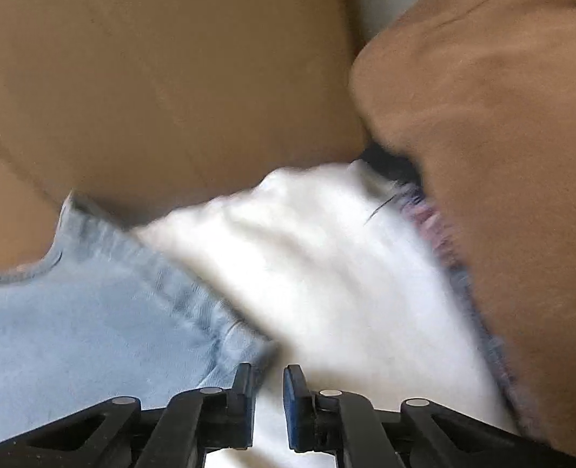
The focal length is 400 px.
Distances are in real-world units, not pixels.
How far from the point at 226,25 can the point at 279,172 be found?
0.287 feet

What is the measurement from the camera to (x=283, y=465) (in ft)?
0.472

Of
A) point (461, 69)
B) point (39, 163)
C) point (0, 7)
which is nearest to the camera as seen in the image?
point (461, 69)

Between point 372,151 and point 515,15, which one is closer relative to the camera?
point 515,15

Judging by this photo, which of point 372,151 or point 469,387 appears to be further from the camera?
point 372,151

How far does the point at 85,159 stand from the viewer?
22.4 cm

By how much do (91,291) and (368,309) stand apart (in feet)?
0.528

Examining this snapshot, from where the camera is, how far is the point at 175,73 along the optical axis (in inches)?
7.32

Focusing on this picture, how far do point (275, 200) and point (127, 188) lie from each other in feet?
0.328

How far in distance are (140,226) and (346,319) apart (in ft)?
0.530

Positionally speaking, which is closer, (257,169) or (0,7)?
(0,7)

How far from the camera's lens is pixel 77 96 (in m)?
0.190

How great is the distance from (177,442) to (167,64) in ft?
0.566

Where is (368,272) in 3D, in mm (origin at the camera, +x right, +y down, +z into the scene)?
(36, 17, 180)

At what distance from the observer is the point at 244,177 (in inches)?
9.44

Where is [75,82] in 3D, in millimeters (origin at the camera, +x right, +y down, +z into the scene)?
(-110, -84, 183)

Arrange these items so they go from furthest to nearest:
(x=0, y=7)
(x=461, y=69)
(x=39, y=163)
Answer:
(x=39, y=163) > (x=0, y=7) > (x=461, y=69)

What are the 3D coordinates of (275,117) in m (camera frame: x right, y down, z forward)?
(-0.006, -0.062, 0.209)

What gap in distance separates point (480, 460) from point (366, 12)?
0.192 m

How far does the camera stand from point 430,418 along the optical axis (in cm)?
7.9

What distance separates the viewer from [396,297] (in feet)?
0.561

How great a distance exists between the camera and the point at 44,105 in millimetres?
191

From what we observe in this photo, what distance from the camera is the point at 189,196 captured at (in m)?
0.250
